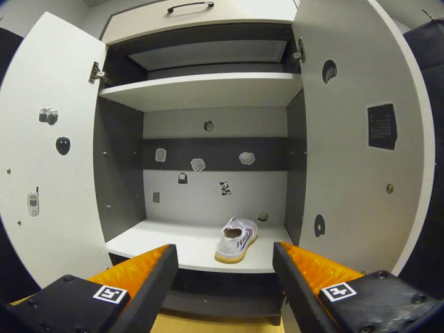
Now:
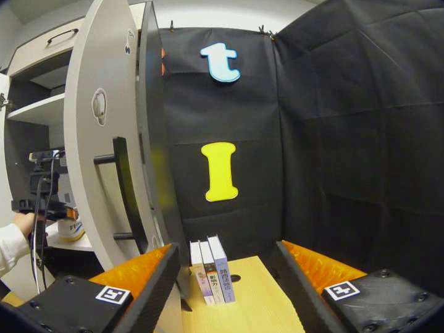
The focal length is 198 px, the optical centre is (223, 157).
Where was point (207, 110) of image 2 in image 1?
hidden
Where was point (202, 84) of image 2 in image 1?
hidden
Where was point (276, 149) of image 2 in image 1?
hidden
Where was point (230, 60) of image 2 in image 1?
hidden
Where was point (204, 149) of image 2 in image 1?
hidden
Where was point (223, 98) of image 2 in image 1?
hidden
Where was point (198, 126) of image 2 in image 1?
hidden
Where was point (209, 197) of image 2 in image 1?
hidden
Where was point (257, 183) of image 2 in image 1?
hidden
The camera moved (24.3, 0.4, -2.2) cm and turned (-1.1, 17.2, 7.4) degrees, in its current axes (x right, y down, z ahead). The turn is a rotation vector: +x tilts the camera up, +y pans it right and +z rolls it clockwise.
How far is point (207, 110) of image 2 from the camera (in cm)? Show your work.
Match in image 1: hidden, so can't triangulate
Depth by eye: about 95.0 cm
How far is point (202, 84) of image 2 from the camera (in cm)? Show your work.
Match in image 1: hidden, so can't triangulate
Depth by eye: about 93.7 cm
